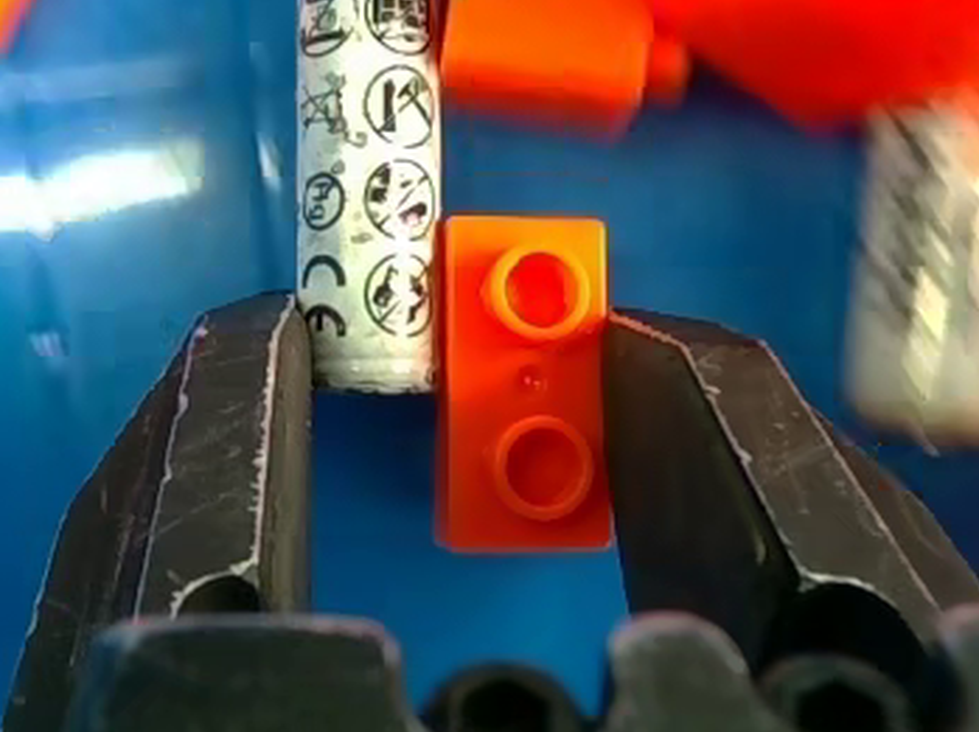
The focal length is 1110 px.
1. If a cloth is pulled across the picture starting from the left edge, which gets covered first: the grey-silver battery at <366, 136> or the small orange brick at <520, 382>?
the grey-silver battery
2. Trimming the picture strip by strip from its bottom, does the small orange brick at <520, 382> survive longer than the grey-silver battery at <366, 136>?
no
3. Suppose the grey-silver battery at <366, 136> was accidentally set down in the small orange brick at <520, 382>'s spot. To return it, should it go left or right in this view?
left
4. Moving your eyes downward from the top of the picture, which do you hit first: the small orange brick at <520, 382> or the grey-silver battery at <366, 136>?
the grey-silver battery
